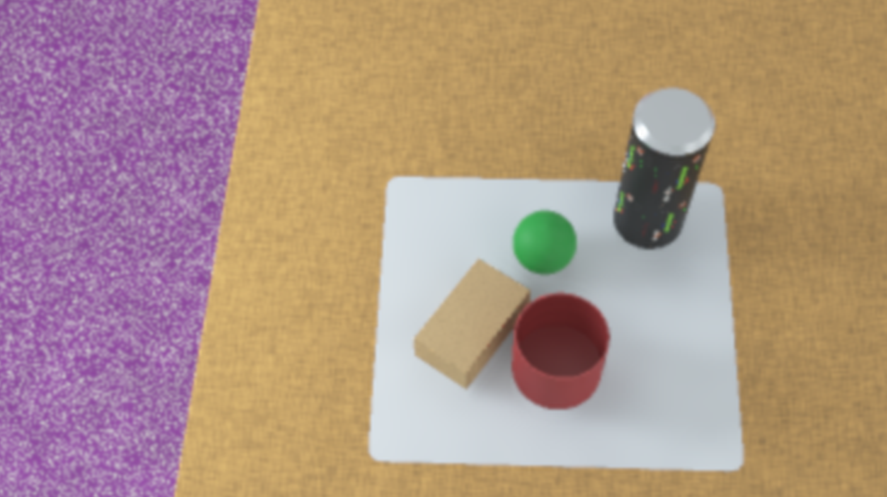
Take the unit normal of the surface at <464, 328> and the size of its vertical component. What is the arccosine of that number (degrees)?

0

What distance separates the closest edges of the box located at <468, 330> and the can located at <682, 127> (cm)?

9.0

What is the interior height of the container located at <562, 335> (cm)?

4.9

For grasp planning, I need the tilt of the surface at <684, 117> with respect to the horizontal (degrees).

0

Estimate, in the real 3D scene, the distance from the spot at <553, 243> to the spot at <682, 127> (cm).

12.5

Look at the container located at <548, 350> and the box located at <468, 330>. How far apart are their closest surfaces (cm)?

1.0

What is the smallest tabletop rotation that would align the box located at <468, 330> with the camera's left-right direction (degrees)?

54

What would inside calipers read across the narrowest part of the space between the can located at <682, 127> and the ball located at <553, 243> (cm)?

3.5

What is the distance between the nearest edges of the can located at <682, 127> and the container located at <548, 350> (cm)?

8.2

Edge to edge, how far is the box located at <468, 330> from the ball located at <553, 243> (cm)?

1.7

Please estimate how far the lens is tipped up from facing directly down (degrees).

29

